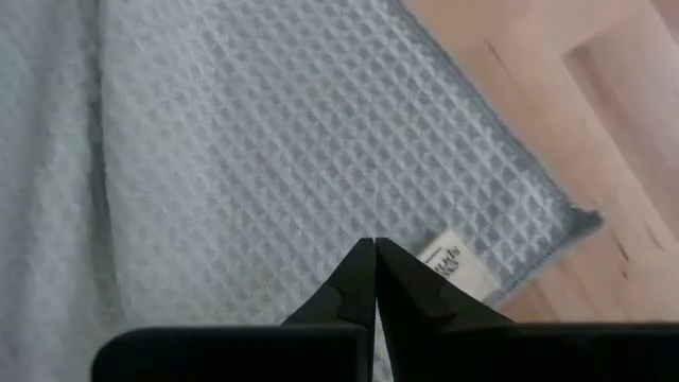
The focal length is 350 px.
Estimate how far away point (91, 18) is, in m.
0.150
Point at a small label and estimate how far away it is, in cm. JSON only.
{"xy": [447, 256], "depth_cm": 14.1}
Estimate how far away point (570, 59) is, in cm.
14.3
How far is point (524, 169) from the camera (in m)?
0.142
